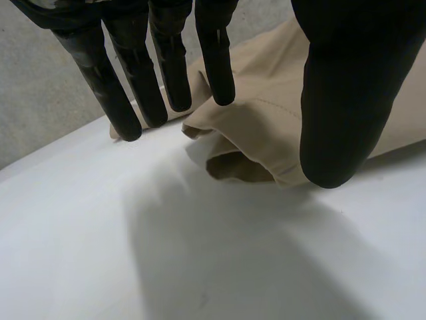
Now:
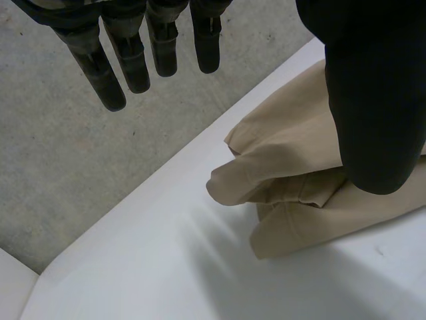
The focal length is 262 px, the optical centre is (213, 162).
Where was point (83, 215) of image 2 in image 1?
[46, 128]
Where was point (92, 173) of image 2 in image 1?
[64, 86]
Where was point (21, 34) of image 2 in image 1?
out of view
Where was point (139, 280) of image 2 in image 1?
[88, 177]
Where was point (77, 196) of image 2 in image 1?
[43, 106]
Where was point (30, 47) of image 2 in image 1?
out of view
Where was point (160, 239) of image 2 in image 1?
[118, 149]
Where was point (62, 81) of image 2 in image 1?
out of view
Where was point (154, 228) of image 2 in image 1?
[114, 141]
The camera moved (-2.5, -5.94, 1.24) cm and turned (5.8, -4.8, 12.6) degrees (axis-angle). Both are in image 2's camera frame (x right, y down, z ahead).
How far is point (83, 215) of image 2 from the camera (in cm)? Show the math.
Match in image 1: (46, 128)
Lens distortion: small
Corrected for the turn = (46, 128) rotated by (-5.8, 4.8, -12.6) degrees = (75, 188)
Parallax in y = 188 - 215 = -27 px
Pixels from centre = 188 - 162 = 26 px
Depth = (focal length * move down - pixels from centre * move ahead) / parallax = (262 * (-5.94) - 26 * 1.24) / (-27) = (-1556.28 - 32.24) / (-27) = -1588.52 / (-27) = 58.8 cm
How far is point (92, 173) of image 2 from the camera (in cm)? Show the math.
Match in image 1: (64, 86)
Lens distortion: small
Corrected for the turn = (64, 86) rotated by (-5.8, 4.8, -12.6) degrees = (85, 146)
Parallax in y = 146 - 173 = -27 px
Pixels from centre = 146 - 162 = -16 px
Depth = (focal length * move down - pixels from centre * move ahead) / parallax = (262 * (-5.94) - (-16) * 1.24) / (-27) = (-1556.28 - (-19.84)) / (-27) = -1536.44 / (-27) = 56.9 cm
